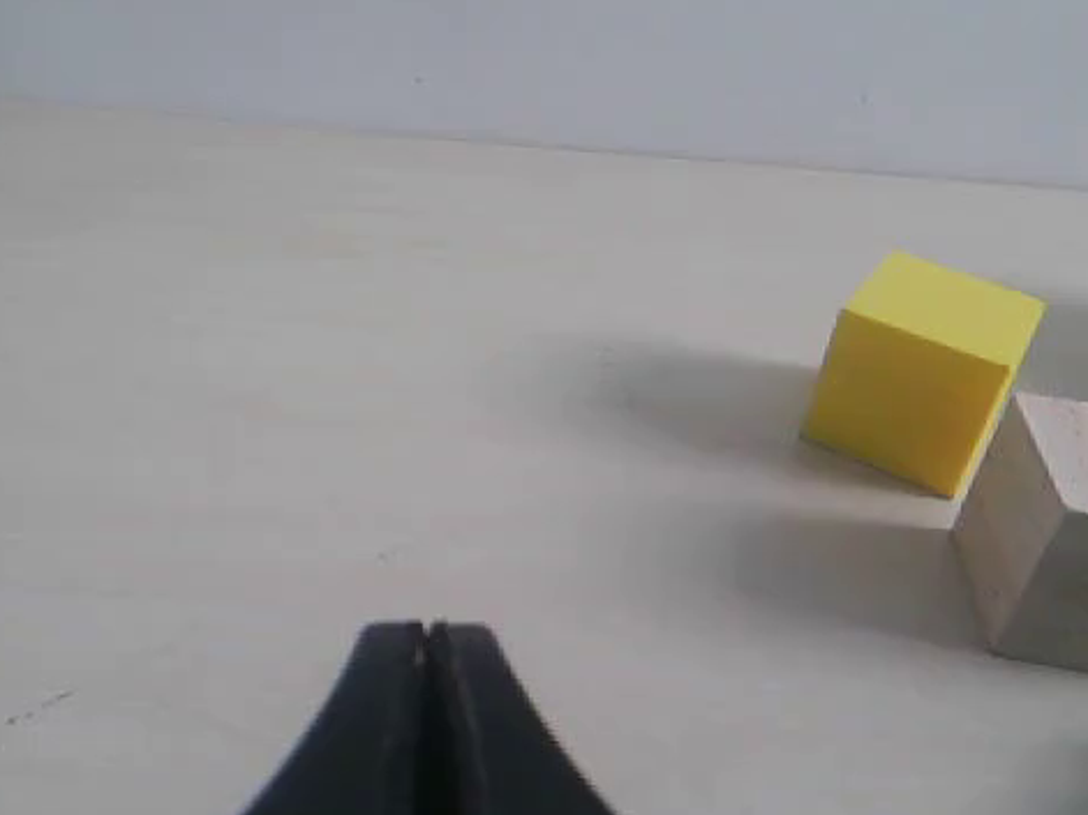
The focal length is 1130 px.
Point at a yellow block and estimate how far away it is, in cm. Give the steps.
Position in the image: (922, 375)
Edge pixels: (875, 468), (959, 273)
Apparent size = sqrt((959 - 875)^2 + (468 - 273)^2) = 212 px
Real size ≈ 8.2 cm
Distance = focal length * real size / apparent size = 1130 * 8.2 / 212 = 43.7 cm
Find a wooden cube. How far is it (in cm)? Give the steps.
Position in the image: (1077, 539)
Edge pixels: (1060, 398), (1060, 666)
Apparent size = 666 - 398 = 268 px
Real size ≈ 8.5 cm
Distance = focal length * real size / apparent size = 1130 * 8.5 / 268 = 35.8 cm
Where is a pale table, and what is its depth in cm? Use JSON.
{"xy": [151, 481], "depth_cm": 40.1}
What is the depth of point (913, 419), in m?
0.42
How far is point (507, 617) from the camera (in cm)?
36.0
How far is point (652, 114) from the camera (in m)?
0.65
